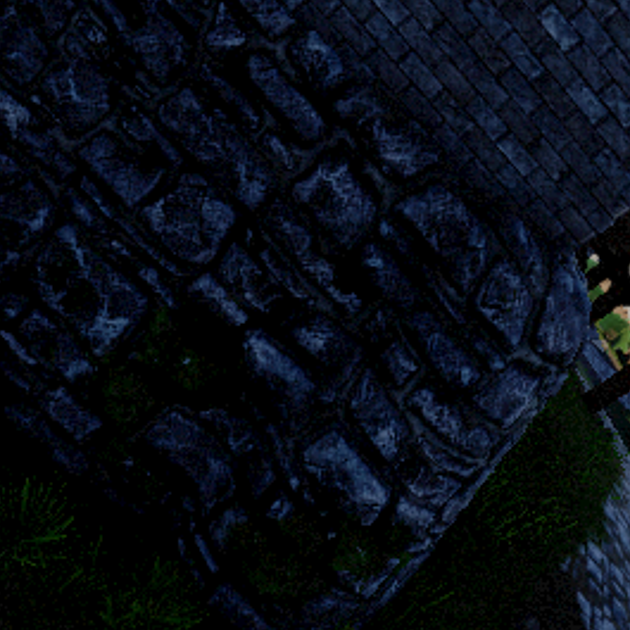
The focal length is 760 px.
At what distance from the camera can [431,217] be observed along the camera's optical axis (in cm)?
656

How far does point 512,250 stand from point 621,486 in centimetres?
901

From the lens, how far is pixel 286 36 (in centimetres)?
619

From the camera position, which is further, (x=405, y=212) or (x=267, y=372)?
(x=267, y=372)

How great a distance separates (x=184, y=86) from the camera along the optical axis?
6342mm

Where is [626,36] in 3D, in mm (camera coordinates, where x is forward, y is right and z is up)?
(5740, 2556, 2290)

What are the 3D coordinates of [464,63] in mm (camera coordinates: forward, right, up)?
(6075, 1260, 2132)

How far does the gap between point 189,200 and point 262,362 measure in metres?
1.59

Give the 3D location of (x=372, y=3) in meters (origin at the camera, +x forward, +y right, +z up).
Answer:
(5.97, 0.47, 2.57)

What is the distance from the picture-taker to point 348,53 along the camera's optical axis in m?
6.20

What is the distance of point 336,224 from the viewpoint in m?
6.60

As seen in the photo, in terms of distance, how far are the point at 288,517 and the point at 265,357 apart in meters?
1.45

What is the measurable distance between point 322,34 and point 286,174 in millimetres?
1220

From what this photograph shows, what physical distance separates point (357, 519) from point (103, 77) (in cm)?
446

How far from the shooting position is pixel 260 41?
243 inches

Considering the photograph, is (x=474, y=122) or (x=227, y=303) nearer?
(x=474, y=122)

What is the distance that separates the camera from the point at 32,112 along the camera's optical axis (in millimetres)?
6515

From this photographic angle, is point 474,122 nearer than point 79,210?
Yes

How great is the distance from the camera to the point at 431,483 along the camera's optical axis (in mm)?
7241

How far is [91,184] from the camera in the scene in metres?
6.74

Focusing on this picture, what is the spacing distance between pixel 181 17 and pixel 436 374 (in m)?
3.71
